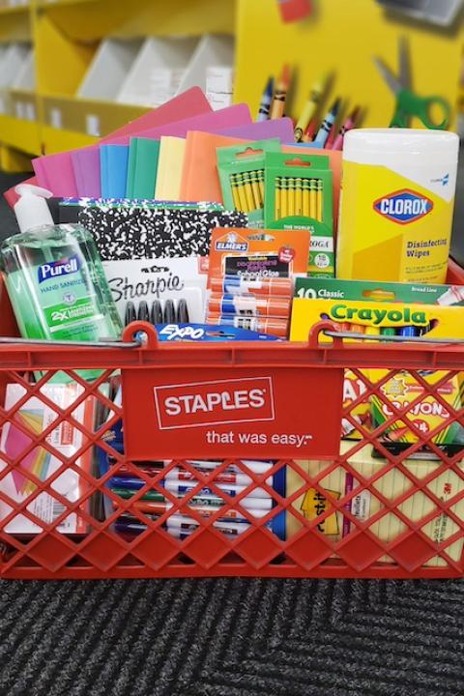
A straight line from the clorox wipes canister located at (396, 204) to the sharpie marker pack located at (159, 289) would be 254 mm long.
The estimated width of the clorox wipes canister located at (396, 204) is 107 mm.
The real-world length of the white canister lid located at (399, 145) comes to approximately 110 mm.
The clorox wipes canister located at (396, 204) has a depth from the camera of 998 mm.
